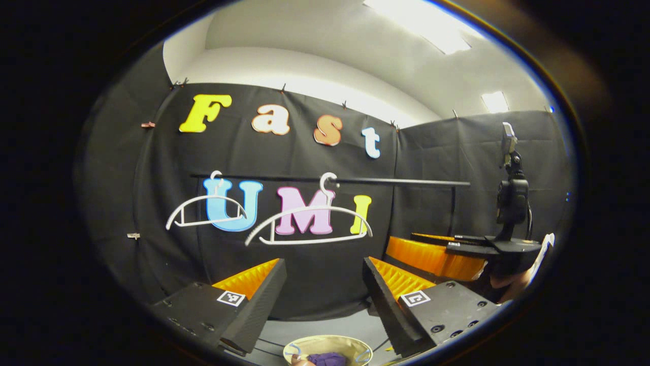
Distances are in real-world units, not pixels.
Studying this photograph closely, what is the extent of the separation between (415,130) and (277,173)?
3.432 feet

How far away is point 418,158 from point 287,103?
0.976 metres

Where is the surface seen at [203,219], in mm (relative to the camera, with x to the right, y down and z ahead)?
(-658, 213, 686)

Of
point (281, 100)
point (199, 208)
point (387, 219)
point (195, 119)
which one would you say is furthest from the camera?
point (387, 219)

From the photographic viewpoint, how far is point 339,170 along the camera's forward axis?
3.431 feet

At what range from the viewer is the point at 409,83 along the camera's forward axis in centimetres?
176.6

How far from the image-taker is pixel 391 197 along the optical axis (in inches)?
46.71

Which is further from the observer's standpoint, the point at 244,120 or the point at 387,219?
the point at 387,219

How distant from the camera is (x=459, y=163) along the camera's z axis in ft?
2.691

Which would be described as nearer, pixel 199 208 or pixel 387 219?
pixel 199 208

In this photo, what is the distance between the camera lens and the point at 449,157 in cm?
85.8

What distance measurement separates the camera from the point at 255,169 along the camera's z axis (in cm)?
83.4

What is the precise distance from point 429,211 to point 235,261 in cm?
118.4

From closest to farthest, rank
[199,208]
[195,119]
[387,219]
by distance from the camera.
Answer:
[199,208], [195,119], [387,219]

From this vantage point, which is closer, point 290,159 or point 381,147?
point 290,159

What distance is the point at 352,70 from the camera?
1.721 m

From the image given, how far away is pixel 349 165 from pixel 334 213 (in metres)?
0.372

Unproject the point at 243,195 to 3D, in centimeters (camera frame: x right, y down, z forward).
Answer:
(-43.2, 6.4, 79.1)

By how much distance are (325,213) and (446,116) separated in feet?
10.368

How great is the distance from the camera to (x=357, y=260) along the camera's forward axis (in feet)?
3.352

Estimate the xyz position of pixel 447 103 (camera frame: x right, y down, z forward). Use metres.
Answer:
(2.109, -1.587, 1.841)

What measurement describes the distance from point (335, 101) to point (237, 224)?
1194mm

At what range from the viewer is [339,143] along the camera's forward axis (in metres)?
1.075
